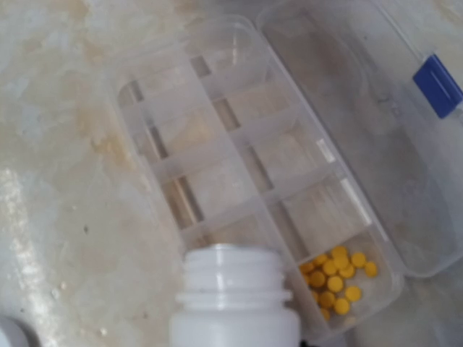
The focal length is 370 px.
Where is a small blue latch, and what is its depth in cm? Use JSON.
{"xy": [432, 79], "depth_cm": 15.1}
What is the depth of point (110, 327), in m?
0.12
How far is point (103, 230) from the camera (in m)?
0.13
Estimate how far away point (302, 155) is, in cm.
14.8
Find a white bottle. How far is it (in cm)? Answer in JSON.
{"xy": [234, 296], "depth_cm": 7.9}
